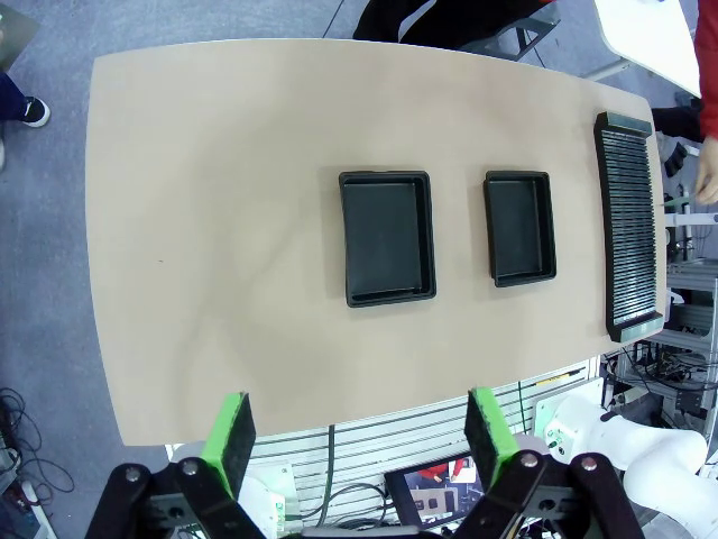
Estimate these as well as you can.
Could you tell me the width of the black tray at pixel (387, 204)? 128 millimetres
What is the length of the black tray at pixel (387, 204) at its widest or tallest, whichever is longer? 187 millimetres
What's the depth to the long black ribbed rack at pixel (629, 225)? 731 millimetres
